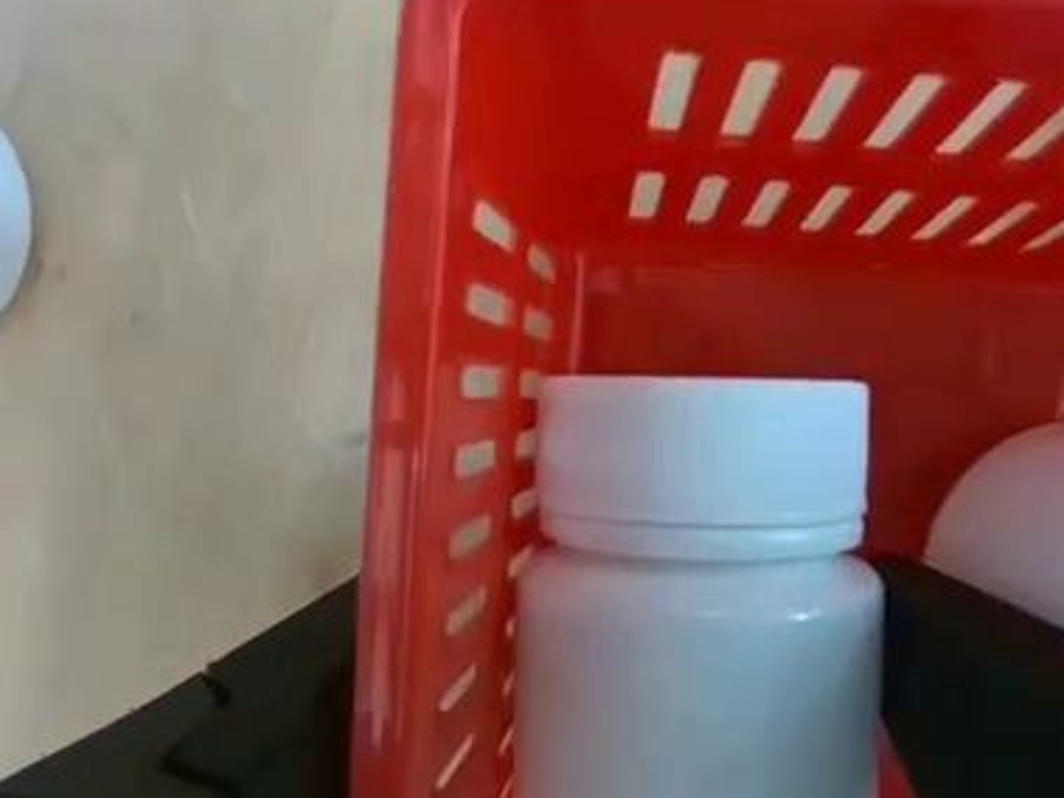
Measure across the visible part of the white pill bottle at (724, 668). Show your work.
Physical span ≈ 3.6 cm
Endpoints: (521, 666), (880, 671)
Span in pixels = √((880 - 521)² + (671 - 666)²) = 359 px
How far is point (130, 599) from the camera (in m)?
0.127
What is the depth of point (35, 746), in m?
0.128
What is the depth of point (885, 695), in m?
0.102
